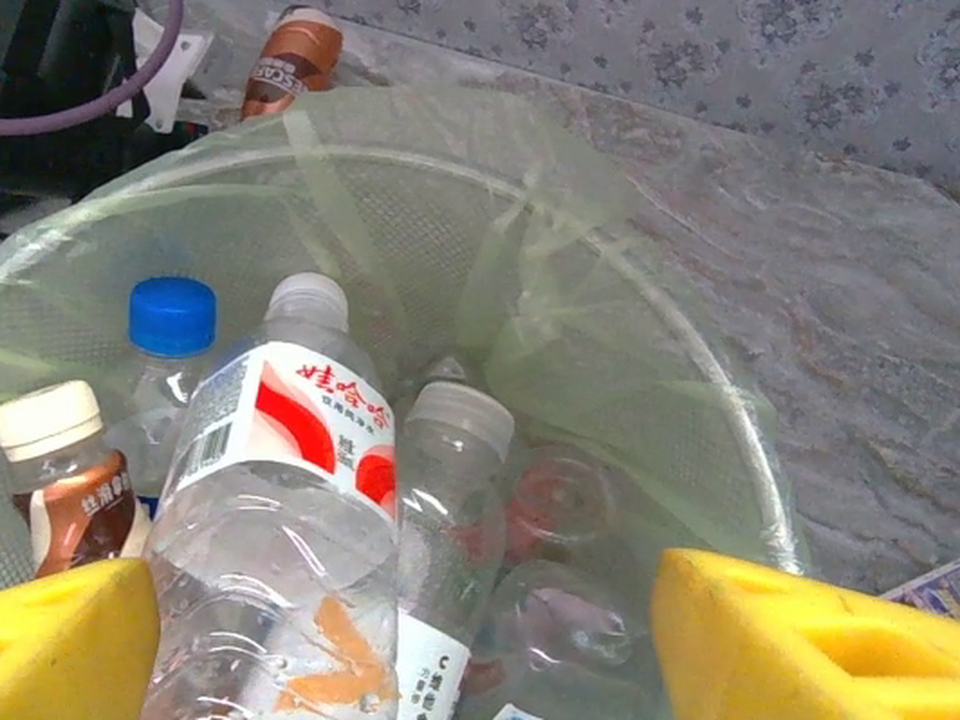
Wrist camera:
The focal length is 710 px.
left or right from the fingertips to the bottles: left
remaining stroke from the gripper tips to the bottles (inches): 2.9
